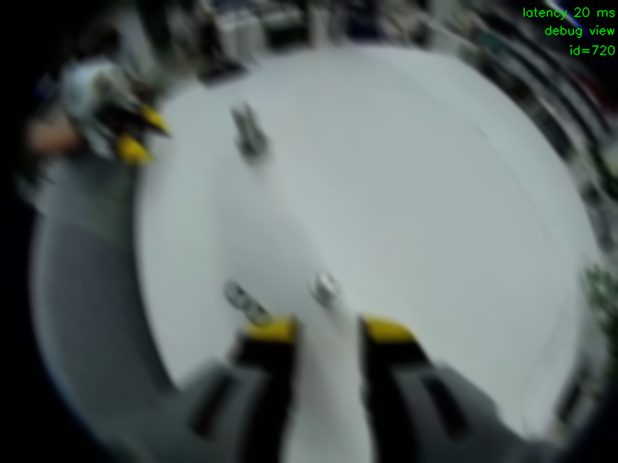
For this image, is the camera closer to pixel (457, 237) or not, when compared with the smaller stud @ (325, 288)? No.
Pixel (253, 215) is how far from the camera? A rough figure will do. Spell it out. Eight inches.
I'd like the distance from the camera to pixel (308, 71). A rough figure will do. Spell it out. Thirteen inches.
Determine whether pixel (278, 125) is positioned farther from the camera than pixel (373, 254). Yes.
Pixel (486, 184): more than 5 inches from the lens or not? Yes.
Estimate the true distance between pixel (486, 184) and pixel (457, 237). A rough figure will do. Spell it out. Five inches.
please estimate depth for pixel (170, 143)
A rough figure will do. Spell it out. Ten inches.
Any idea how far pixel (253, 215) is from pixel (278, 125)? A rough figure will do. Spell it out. Six inches.
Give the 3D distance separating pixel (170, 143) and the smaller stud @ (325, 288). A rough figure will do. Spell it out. Thirteen inches.
